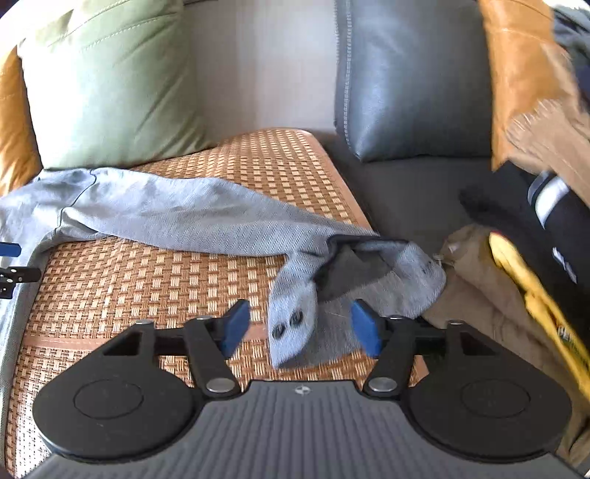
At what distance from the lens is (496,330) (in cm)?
18.2

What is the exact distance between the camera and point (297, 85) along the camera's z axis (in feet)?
1.578

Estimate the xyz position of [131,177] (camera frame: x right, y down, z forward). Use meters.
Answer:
(-0.265, -0.111, 0.361)

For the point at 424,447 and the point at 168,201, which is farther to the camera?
the point at 168,201

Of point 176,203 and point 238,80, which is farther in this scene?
point 238,80

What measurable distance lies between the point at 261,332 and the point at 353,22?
485mm

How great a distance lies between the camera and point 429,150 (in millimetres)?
427

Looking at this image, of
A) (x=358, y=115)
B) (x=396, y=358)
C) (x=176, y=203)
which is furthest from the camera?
(x=358, y=115)

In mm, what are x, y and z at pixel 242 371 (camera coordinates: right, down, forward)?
(-41, 84, 175)

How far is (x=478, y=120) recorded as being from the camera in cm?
39.2

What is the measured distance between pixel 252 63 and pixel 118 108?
0.884 feet

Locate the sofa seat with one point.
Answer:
(405, 192)

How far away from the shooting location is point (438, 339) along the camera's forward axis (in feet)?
0.261

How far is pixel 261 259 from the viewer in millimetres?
253

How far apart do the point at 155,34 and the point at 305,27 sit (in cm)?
28.1

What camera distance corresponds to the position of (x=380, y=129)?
41.3cm

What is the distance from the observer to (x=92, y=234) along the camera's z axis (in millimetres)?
272

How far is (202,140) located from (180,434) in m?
0.501
